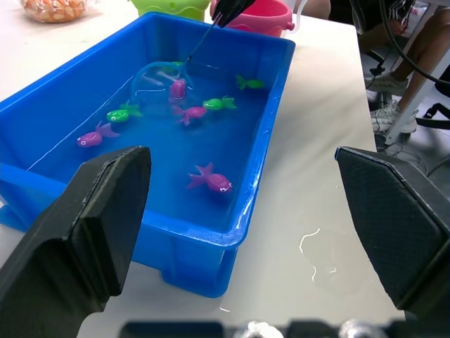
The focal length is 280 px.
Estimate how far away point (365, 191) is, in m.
0.081
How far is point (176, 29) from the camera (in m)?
0.364
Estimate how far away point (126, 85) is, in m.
0.324
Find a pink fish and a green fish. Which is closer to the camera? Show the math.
Pink fish: pixel (218, 183), depth ≈ 24.1 cm
Green fish: pixel (227, 102), depth ≈ 33.7 cm
Depths: 24.1 < 33.7
Closer: pink fish
